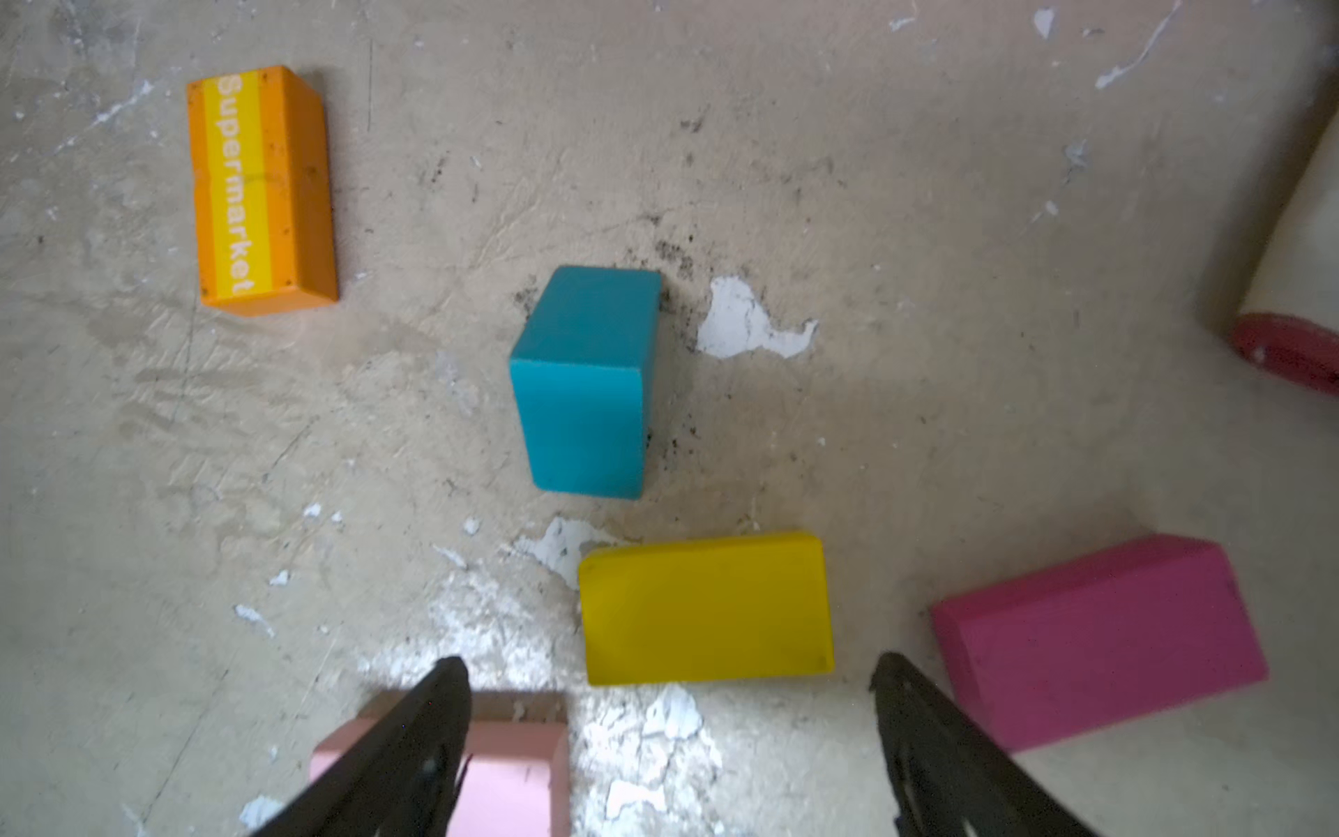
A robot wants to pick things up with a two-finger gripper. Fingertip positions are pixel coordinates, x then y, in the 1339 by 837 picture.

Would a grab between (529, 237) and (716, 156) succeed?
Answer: No

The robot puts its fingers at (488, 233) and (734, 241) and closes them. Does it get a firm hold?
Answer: No

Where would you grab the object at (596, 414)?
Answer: [[498, 371], [699, 388]]

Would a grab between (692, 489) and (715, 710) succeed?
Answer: Yes

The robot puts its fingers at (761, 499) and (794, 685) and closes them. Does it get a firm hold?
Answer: Yes

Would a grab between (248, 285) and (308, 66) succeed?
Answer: No

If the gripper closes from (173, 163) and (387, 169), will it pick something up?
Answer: Yes

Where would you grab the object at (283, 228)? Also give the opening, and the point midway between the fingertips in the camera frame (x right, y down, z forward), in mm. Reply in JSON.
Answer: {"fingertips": [[177, 273], [382, 84]], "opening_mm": 77, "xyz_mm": [-110, -63, 134]}

